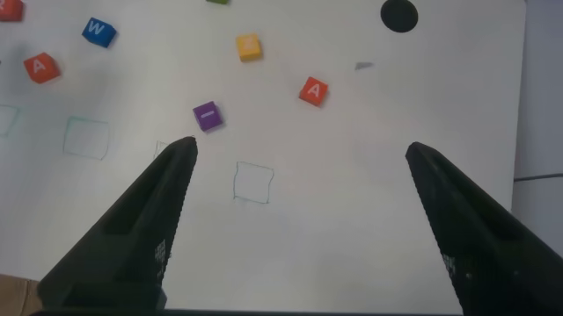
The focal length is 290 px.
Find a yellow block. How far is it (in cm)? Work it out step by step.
Pixel: (247, 40)
Edges: (246, 35), (251, 60)
Apparent size = √((251 - 246)² + (60 - 35)²) = 25 px
True size ≈ 3.4 cm
Depth = focal length × true size / apparent size = 290 × 3.4 / 25 = 39.4 cm
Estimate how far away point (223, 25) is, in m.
0.412
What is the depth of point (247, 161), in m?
0.385
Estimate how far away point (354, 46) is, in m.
0.421
